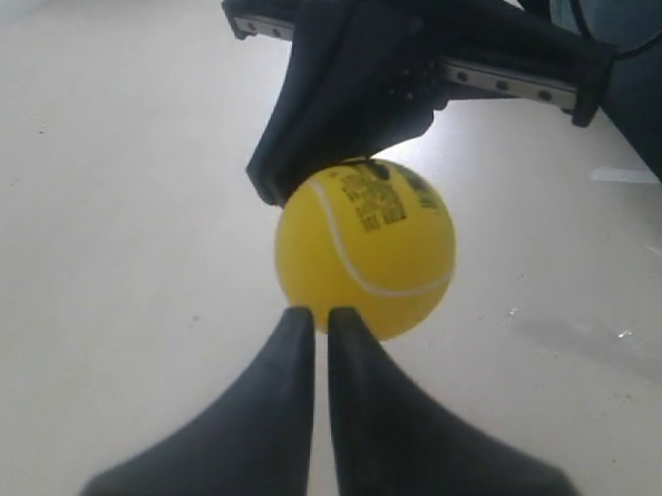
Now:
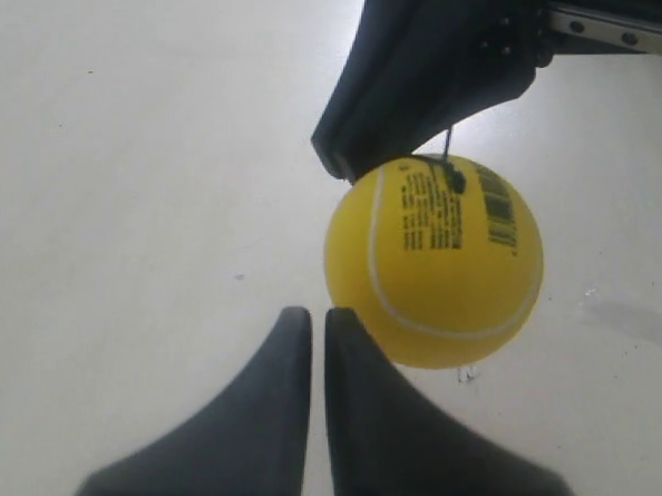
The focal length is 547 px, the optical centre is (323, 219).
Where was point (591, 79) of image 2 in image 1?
[502, 125]
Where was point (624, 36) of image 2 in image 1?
[498, 83]
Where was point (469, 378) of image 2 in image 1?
hidden
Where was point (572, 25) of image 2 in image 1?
[459, 75]
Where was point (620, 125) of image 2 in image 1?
[529, 163]
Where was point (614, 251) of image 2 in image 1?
[531, 273]
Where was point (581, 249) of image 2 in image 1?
[502, 273]
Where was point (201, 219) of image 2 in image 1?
[148, 268]
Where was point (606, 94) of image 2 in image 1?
[516, 137]
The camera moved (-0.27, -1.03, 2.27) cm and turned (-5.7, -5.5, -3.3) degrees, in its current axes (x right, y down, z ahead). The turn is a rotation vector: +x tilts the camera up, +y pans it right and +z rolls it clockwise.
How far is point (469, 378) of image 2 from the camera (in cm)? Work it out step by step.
Same point in image 1: hidden, so can't triangulate
Estimated depth ≈ 27.7 cm
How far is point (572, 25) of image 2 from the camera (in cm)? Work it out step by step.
Same point in image 1: (459, 75)
Lens distortion: small
With the camera's turn undone = (459, 75) rotated by (5.7, 5.5, 3.3) degrees = (532, 20)
Parallax in x = 532 - 572 = -40 px
Pixels from centre = 532 - 323 = 209 px
Depth = (focal length * move right - pixels from centre * move ahead) / parallax = (547 * (-0.27) - 209 * 2.27) / (-40) = (-147.69 - 474.43) / (-40) = -622.12 / (-40) = 15.6 cm
